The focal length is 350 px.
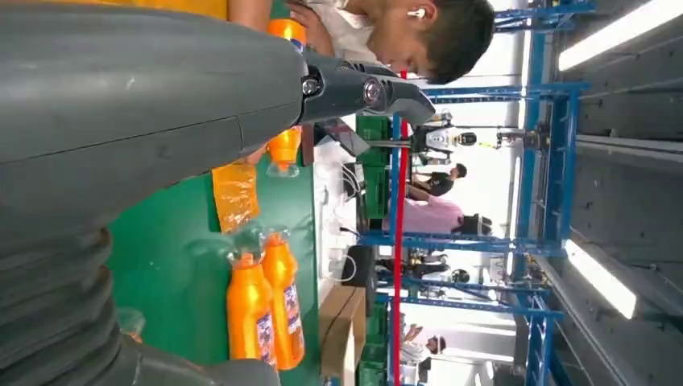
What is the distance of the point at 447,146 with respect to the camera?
10.996 ft

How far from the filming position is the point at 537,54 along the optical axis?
157.43 inches

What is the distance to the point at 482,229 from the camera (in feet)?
8.154

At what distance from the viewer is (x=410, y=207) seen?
250.2cm

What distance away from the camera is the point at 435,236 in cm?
248.0

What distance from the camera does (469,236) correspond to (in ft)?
7.987

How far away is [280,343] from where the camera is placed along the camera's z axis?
652 mm
